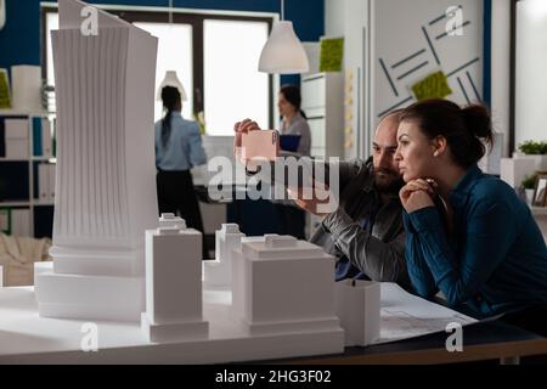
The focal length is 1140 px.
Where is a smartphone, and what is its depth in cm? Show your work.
Position in the image: (260, 146)
Endpoints: (241, 151), (278, 140)
Apparent size = √((278 − 241)² + (151 − 140)²) = 39 px
Physical size ≈ 11.3 cm
Depth = focal length × physical size / apparent size = 1140 × 11.3 / 39 = 330.3 cm
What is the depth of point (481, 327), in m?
2.827
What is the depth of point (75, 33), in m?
2.898
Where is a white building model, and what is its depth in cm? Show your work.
Position in the image: (174, 283)
Endpoints: (173, 218), (174, 340)
Apparent size = √((174 − 173)² + (340 − 218)²) = 122 px
Physical size ≈ 28.3 cm
Depth = focal length × physical size / apparent size = 1140 × 28.3 / 122 = 264.4 cm
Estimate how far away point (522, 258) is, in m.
3.088
